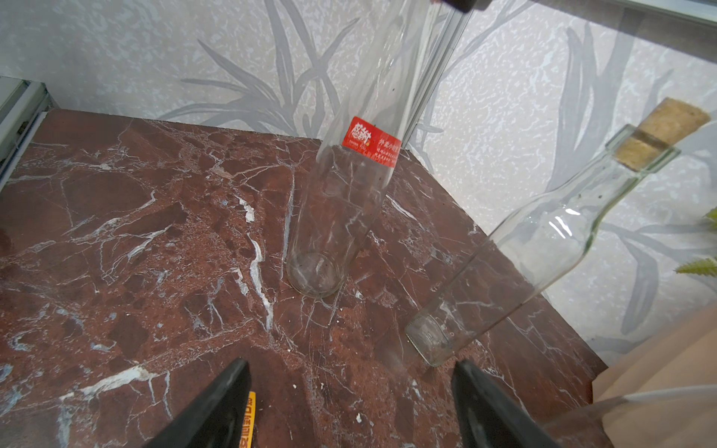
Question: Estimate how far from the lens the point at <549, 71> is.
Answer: 45.6 cm

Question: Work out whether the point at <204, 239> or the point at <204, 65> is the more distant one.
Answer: the point at <204, 65>

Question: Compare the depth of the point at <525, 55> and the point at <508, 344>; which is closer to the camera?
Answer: the point at <508, 344>

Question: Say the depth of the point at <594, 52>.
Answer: 40.6 cm

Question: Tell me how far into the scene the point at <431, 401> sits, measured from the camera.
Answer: 26.4 cm

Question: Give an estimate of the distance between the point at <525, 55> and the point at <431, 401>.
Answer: 58.4 cm

